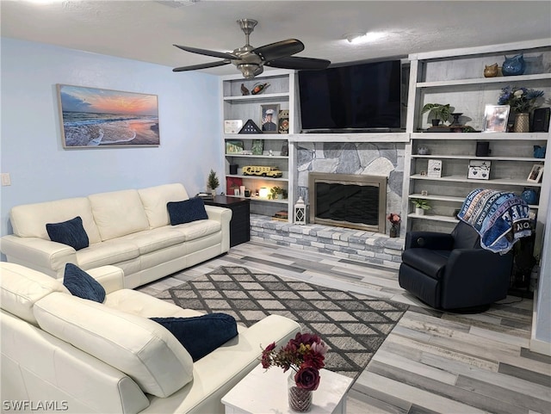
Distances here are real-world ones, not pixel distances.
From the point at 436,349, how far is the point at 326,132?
3.27 m

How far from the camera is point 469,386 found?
244 centimetres

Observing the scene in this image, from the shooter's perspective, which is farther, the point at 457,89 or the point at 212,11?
the point at 457,89

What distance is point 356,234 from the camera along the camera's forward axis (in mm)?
4977

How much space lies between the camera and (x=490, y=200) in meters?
3.51

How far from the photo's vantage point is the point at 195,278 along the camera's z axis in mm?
4270

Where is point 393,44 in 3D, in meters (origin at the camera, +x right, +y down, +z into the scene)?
(1.21, -1.68, 3.84)

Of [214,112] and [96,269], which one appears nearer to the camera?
[96,269]

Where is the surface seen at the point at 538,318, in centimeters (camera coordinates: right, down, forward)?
(199, 85, 281)

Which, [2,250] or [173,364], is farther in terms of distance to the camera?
[2,250]

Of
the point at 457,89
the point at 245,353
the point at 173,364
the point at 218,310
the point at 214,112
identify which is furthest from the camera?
the point at 214,112

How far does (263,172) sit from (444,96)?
2776 mm

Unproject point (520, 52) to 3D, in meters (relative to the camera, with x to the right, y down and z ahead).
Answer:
(2.58, -1.62, 3.91)

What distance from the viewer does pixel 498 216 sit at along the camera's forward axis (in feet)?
11.0

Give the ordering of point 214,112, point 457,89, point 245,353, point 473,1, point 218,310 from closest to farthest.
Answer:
point 245,353, point 473,1, point 218,310, point 457,89, point 214,112

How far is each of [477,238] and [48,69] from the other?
4709mm

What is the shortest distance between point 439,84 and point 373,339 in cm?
295

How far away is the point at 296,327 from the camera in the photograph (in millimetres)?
2100

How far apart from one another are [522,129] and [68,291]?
4259 mm

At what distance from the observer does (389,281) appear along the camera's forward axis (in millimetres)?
4184

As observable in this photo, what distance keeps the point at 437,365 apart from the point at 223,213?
311 centimetres

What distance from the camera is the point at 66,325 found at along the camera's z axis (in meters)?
1.53

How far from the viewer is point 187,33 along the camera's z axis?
11.2 ft
